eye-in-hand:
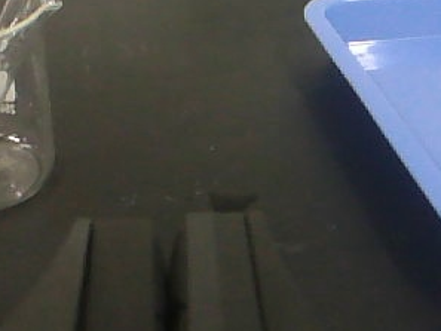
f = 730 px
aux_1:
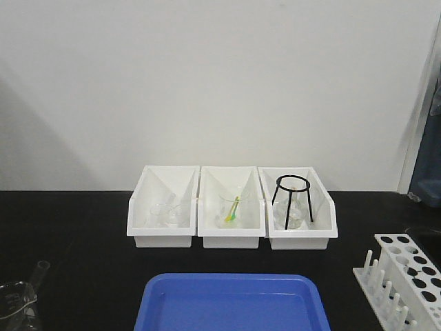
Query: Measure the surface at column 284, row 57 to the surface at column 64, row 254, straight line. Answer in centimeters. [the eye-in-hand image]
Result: 40.7 centimeters
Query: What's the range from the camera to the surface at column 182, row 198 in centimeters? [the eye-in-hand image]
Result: 37.4 centimeters
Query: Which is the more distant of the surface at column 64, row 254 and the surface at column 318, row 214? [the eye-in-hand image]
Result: The surface at column 318, row 214
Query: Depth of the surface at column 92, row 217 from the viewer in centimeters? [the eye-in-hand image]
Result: 36.1 centimeters
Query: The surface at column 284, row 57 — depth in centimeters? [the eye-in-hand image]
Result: 49.3 centimeters
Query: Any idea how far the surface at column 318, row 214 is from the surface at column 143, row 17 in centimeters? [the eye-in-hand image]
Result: 23.9 centimeters
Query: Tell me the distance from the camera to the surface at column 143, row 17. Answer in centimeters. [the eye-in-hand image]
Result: 53.6 centimeters
